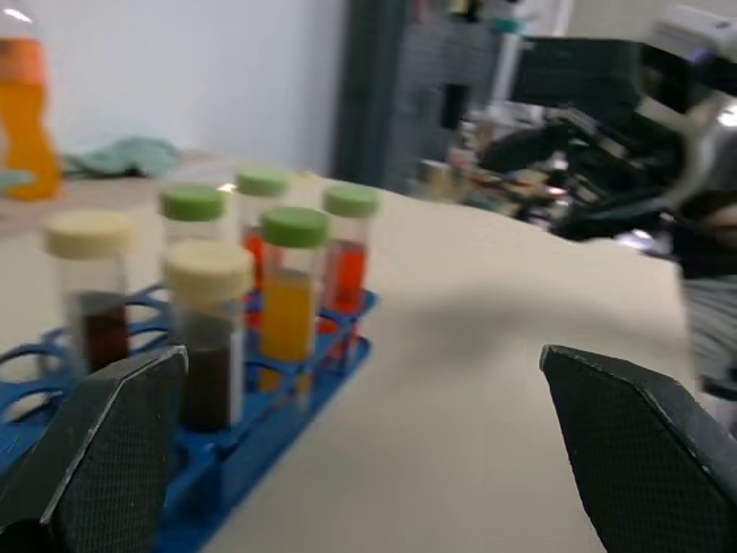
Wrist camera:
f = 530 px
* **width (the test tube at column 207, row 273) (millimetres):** 31
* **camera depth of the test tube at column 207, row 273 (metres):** 0.212
